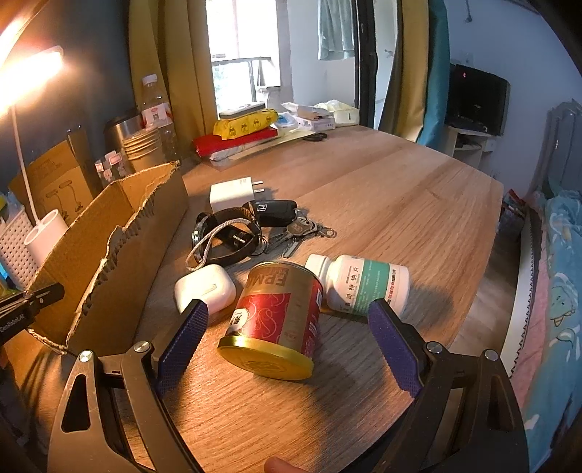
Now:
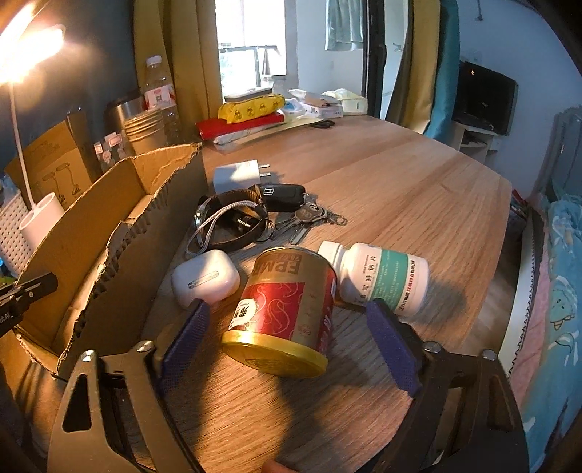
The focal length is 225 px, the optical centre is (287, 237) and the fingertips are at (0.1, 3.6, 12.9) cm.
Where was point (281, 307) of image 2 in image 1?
[269, 315]
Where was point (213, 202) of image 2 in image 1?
[210, 220]
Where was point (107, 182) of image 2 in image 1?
[100, 202]
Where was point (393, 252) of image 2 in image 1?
[376, 262]
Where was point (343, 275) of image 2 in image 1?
[328, 285]
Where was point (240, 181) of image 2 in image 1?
[235, 198]
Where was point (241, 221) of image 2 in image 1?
[236, 237]
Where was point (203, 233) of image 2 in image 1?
[202, 249]
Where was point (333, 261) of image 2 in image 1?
[318, 273]
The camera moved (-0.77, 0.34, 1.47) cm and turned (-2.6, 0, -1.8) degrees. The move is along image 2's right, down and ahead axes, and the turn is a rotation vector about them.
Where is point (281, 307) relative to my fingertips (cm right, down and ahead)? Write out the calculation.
Match in image 1: (269, 315)
Lens distortion: too large to triangulate
Depth by eye ≈ 10.0 cm
Right of the camera = (x − centre x) × depth ÷ focal length = (281 − 287) × 10.0 ÷ 225 = -0.3 cm
Down from the camera = (y − centre y) × depth ÷ focal length = (307 − 237) × 10.0 ÷ 225 = 3.1 cm
Offset = (right, down, depth) − fingertips = (-0.3, 3.1, 10.0) − (0.1, 3.6, 12.9) = (-0.4, -0.5, -2.9) cm
Would the fingertips close on that exact spot? maybe
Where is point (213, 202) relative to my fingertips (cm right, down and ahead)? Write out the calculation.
Match in image 1: (210, 220)
Lens distortion: small
With the camera's turn undone = (210, 220) rotated by (2.6, 0, 1.8) degrees = (210, 207)
Shift in y = 207 − 202 = 5 px, too small to triangulate
Depth by eye ≈ 19.7 cm
Right of the camera ≈ -6.9 cm
Down from the camera ≈ -3.3 cm
Offset = (right, down, depth) − fingertips = (-6.9, -3.3, 19.7) − (0.1, 3.6, 12.9) = (-7.0, -6.9, 6.8) cm
Would the fingertips close on that exact spot? no
